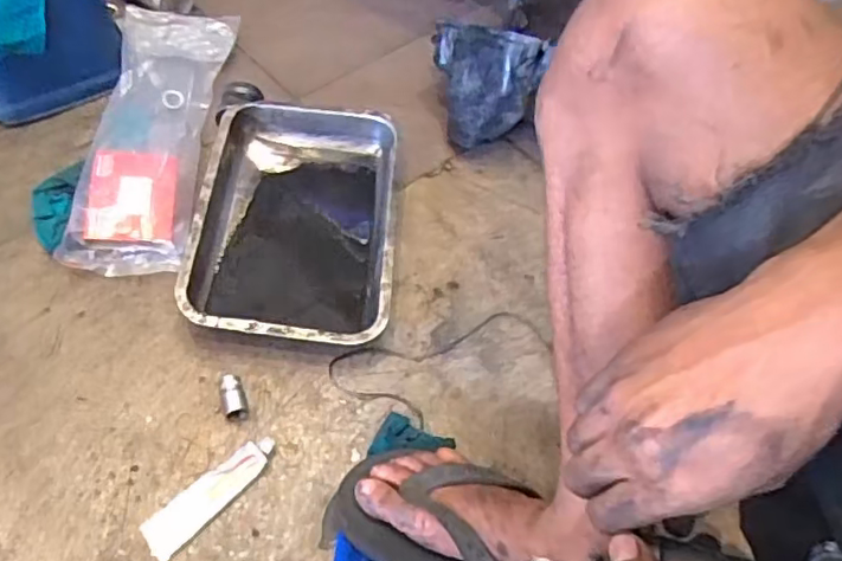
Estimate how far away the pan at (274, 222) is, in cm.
78.4
